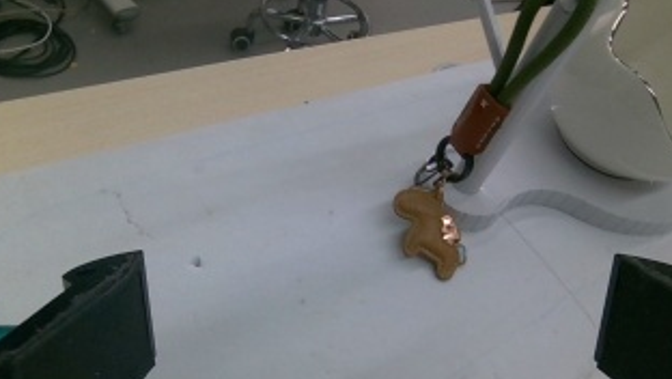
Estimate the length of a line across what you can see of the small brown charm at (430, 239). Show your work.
Physical size ≈ 5.3 cm
Edge pixels: (420, 188), (438, 277)
Apparent size = √((438 - 420)² + (277 - 188)²) = 91 px
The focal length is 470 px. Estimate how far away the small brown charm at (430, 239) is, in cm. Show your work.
Distance = focal length × physical size / apparent size = 470 × 5.3 / 91 = 27.4 cm
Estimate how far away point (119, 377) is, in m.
0.079
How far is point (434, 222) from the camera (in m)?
0.272
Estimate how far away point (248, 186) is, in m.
0.279
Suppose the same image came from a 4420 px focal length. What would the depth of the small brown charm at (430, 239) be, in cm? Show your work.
Distance = focal length × physical size / apparent size = 4420 × 5.3 / 91 = 257.4 cm
